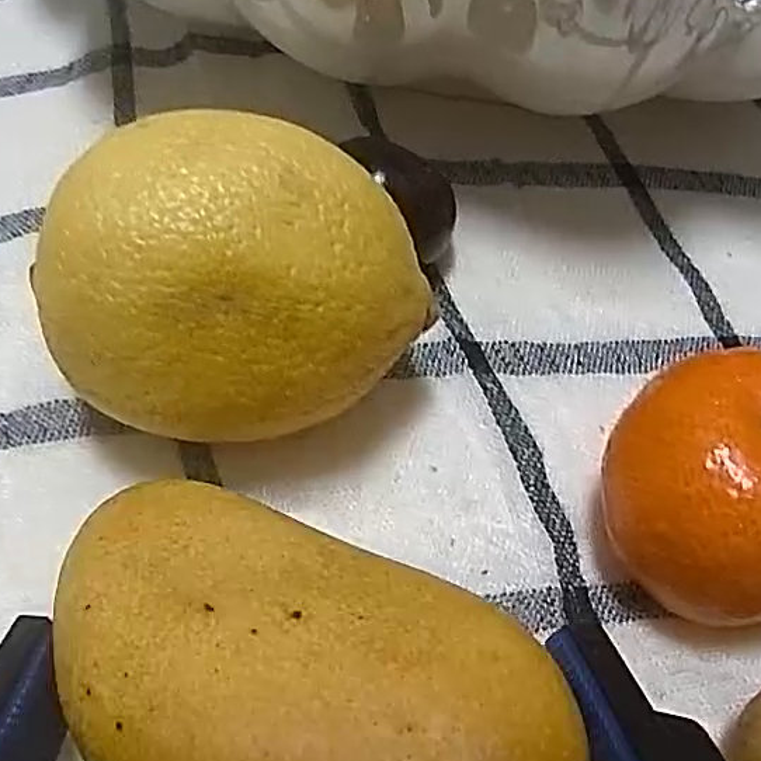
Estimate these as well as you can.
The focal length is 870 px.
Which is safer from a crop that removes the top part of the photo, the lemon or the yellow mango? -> The yellow mango.
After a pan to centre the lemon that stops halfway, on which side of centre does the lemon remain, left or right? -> Left.
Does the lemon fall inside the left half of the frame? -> Yes.
